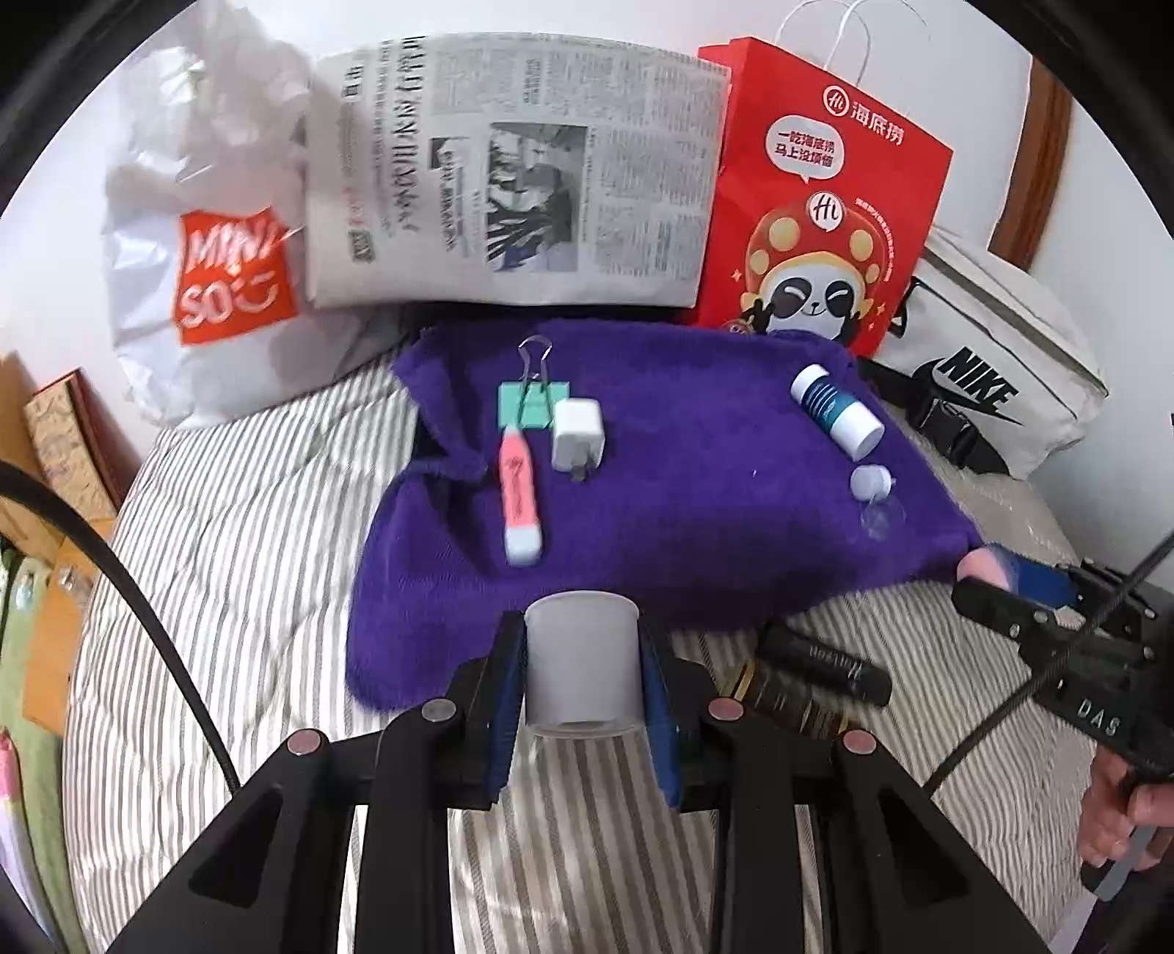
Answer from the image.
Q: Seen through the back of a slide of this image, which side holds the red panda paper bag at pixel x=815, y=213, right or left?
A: Left
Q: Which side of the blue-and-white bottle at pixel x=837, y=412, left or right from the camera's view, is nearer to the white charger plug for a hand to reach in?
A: Left
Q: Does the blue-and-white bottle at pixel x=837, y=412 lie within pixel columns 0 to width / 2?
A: No
